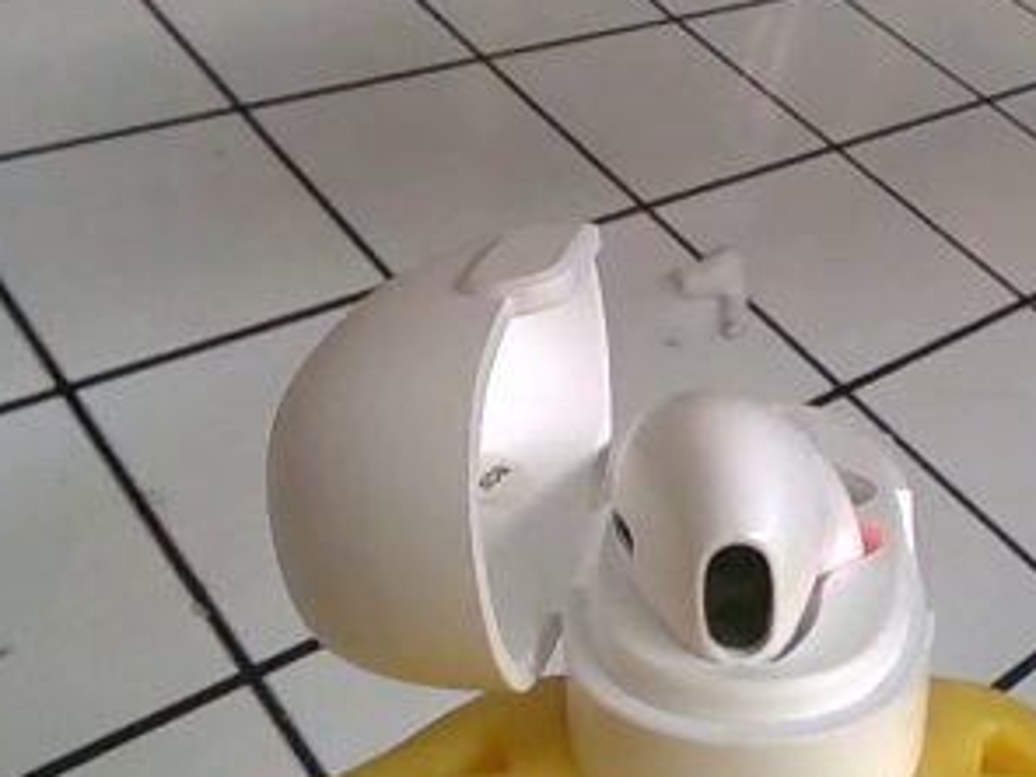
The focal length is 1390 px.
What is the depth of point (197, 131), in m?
0.454
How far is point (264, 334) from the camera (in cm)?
39.0
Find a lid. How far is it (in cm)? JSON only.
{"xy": [442, 428], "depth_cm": 7.0}
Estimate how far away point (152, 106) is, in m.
0.457
